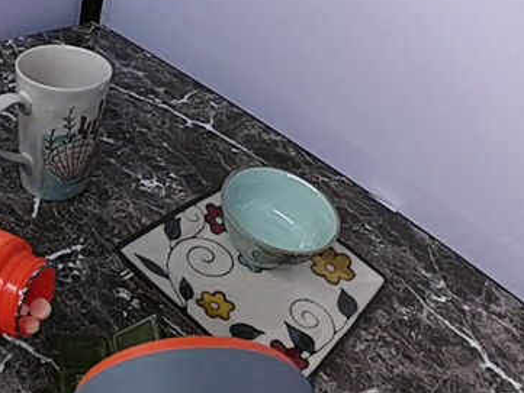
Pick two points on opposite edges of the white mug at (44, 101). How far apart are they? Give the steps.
True span ~ 14.7 cm
Opposite edges: (25, 187), (57, 45)
Span in the image = sqrt((57 - 25)**2 + (187 - 45)**2) = 146 px
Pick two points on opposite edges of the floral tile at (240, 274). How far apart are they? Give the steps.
True span ~ 22.3 cm
Opposite edges: (142, 233), (355, 322)
Span in the image = sqrt((355 - 142)**2 + (322 - 233)**2) = 231 px
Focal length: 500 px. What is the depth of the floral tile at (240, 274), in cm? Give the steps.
Distance = focal length * true span / span in the image = 500 * 22.3 / 231 = 48.3 cm
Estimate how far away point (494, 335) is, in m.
0.49
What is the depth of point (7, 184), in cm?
50.2
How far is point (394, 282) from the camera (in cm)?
52.4
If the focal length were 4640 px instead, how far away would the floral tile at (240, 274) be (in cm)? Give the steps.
Distance = focal length * true span / span in the image = 4640 * 22.3 / 231 = 447.9 cm
